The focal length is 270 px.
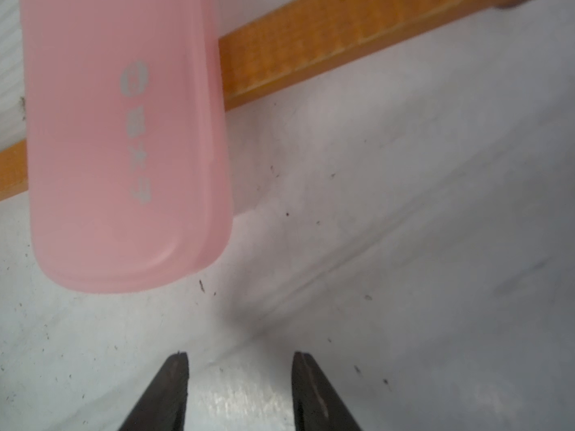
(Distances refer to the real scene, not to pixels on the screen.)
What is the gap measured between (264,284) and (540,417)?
0.087 m

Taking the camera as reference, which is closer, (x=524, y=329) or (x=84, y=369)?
(x=524, y=329)

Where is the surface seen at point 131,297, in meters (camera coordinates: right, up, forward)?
(-0.077, -0.038, 0.123)

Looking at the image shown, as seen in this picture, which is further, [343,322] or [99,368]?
[99,368]

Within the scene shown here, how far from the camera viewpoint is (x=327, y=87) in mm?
105

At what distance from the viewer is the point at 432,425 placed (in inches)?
3.82

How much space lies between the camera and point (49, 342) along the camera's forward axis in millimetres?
135

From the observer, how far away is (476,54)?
0.315 ft

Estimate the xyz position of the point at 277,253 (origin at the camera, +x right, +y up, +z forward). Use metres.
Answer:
(-0.005, -0.014, 0.108)

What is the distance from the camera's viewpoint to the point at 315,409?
7.9 centimetres

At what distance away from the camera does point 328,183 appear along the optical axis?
10.5 centimetres

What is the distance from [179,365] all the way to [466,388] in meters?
0.089

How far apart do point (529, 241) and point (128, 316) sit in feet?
0.511

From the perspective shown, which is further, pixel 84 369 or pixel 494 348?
pixel 84 369

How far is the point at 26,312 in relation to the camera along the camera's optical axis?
140 millimetres

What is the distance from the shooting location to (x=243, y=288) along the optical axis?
11.1 centimetres

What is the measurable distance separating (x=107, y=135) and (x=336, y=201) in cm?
8.0

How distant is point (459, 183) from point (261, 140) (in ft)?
0.225

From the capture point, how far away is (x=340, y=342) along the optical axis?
0.103 m

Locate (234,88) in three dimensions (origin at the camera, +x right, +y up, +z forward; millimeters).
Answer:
(-18, 39, 87)

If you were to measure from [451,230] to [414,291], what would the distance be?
0.071 ft
